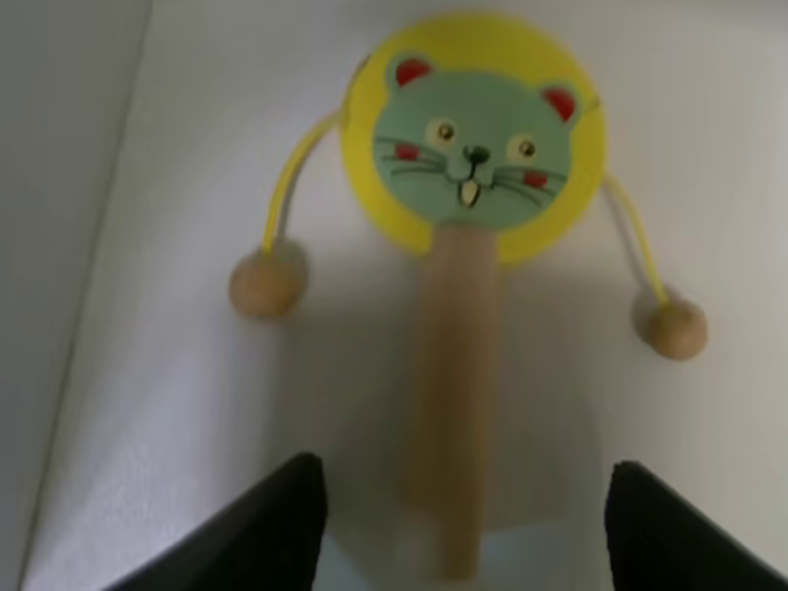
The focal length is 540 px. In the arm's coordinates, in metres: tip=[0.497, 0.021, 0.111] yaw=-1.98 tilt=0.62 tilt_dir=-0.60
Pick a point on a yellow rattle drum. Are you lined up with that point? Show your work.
Yellow rattle drum: pixel (471, 140)
Spot straight below the gripper: (461, 457)
Gap right in the image: about 0.000 m
Gap up in the image: about 0.065 m
Image right, in the arm's axes = (cos(yaw), sin(yaw)) = (cos(-1.98), sin(-1.98)) = (-0.398, -0.917)
Image up, in the arm's axes = (-sin(yaw), cos(yaw)) = (0.917, -0.398)
Move = gap right * image right + gap up * image up = 0.000 * (-0.398, -0.917) + 0.065 * (0.917, -0.398) = (0.060, -0.026) m
Target = tip + move = (0.497, 0.021) + (0.060, -0.026) = (0.557, -0.005) m
Length of the move = sqrt(0.060^2 + (-0.026)^2) = 0.065 m
Lined up (within 0.02 m)? 0.065 >= 0.02, so no
